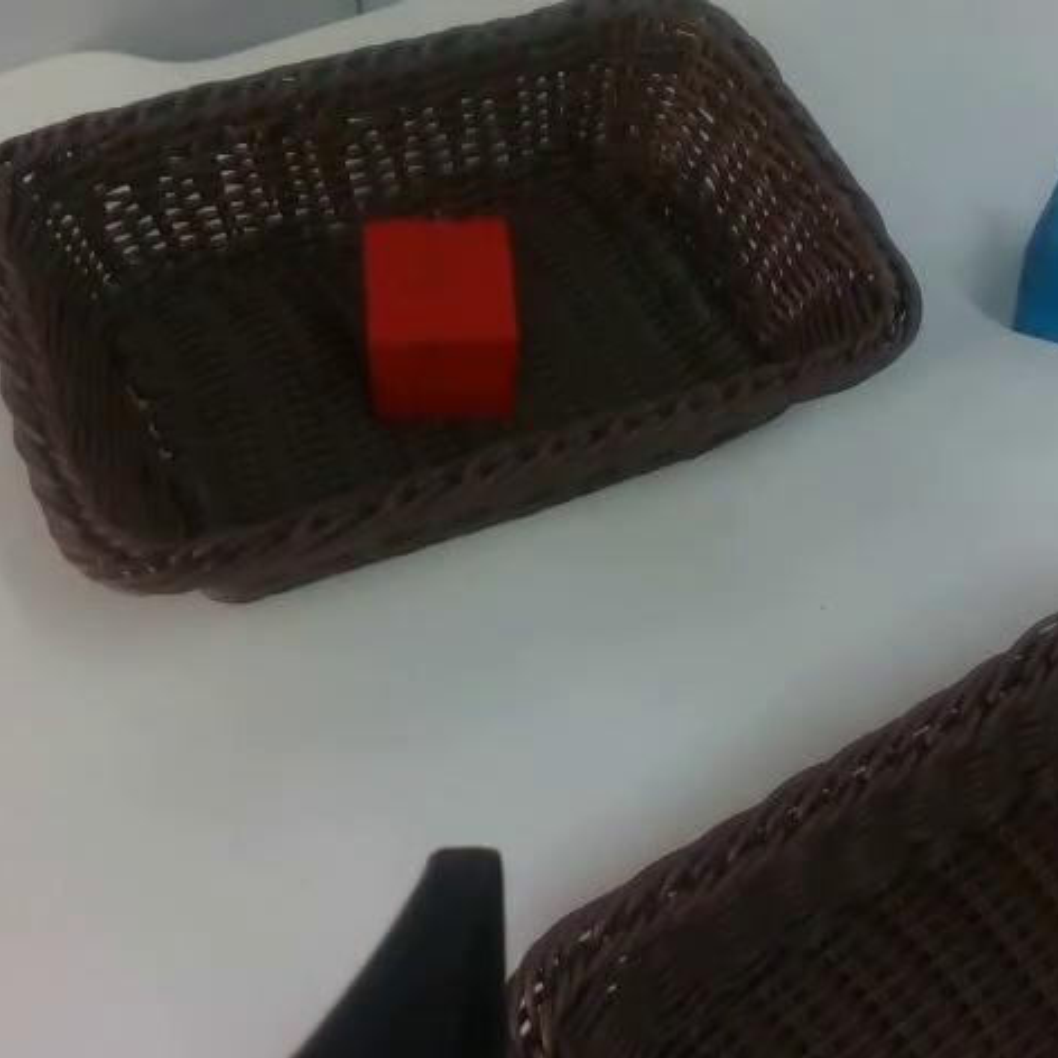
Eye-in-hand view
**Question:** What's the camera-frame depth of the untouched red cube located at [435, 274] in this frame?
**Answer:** 45.7 cm

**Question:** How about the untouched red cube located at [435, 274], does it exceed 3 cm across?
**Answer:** yes

